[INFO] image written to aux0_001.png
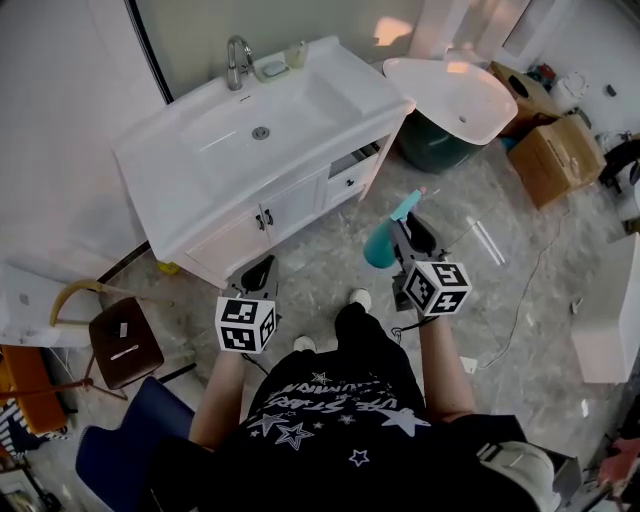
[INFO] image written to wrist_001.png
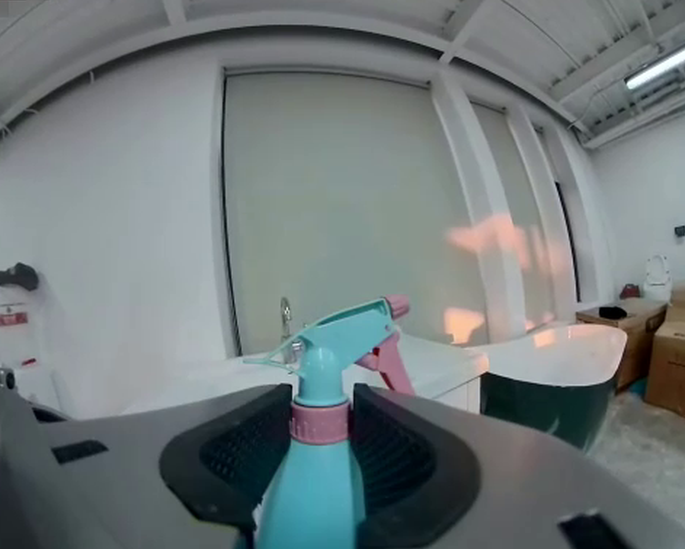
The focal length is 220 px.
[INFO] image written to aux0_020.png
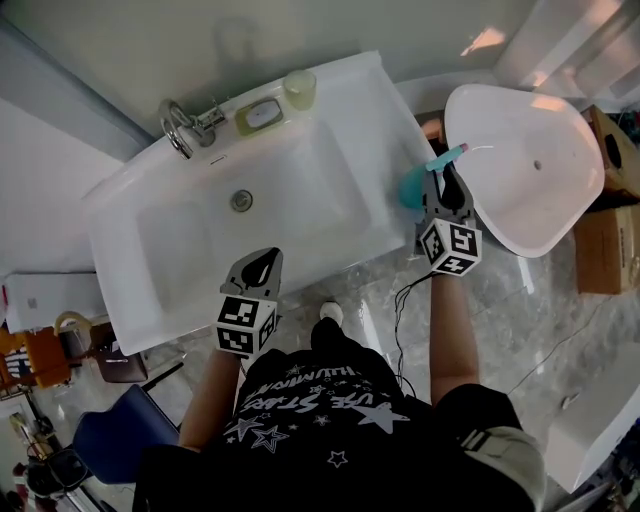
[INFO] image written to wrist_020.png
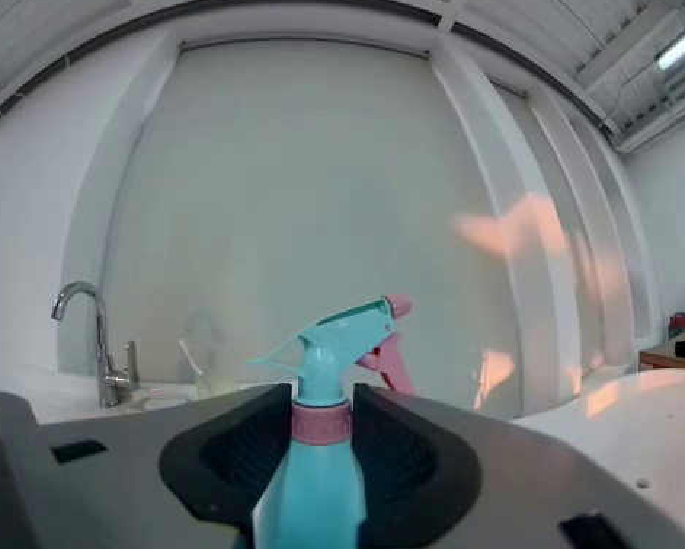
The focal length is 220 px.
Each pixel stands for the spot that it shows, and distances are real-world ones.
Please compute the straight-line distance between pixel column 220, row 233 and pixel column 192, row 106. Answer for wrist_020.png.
69 cm
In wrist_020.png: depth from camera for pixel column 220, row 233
63 cm
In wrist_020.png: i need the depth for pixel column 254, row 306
60 cm
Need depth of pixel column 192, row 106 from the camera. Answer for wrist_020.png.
72 cm
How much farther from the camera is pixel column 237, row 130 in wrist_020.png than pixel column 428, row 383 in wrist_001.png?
24 cm
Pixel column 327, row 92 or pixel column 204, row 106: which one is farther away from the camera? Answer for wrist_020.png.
pixel column 327, row 92
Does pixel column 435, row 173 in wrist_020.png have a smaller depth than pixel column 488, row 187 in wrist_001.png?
yes
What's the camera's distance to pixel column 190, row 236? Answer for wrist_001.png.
82 cm
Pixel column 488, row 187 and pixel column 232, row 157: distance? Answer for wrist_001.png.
163 cm
